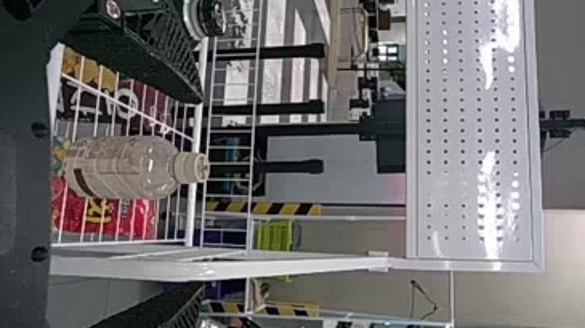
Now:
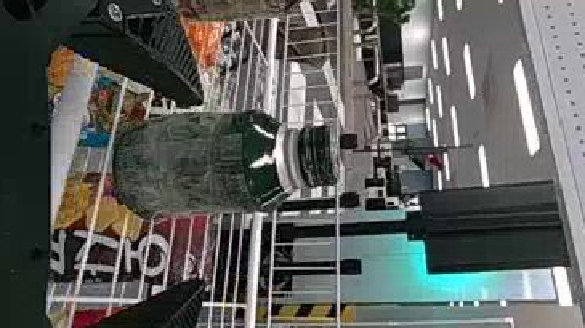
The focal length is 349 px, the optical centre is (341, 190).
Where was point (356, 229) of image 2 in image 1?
[315, 130]
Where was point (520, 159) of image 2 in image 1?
hidden
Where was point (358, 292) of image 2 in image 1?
[321, 190]
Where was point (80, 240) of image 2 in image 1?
[73, 89]
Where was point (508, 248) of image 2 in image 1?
hidden
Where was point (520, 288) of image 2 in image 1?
hidden
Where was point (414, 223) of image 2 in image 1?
[365, 126]
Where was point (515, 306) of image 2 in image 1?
hidden
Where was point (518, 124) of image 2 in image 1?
hidden
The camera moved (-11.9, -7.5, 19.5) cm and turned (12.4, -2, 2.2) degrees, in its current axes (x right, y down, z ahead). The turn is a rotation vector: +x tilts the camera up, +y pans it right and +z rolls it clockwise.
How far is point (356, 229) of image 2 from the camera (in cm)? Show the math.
In image 1: (315, 130)
Lens distortion: small
Without the rotation = (315, 130) rotated by (-12.4, 2, -2.2) degrees = (327, 207)
Disparity in x = 327 - 356 = -29 px
Pixels from centre = 327 - 341 = -14 px
Depth = (focal length * move right - pixels from centre * move ahead) / disparity = (349 * (-11.9) - (-14) * 19.5) / (-29) = (-4153.1 - (-273)) / (-29) = -3880.1 / (-29) = 133.8 cm
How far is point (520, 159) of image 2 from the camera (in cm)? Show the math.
In image 1: hidden, so can't triangulate
Estimated depth ~ 440.7 cm
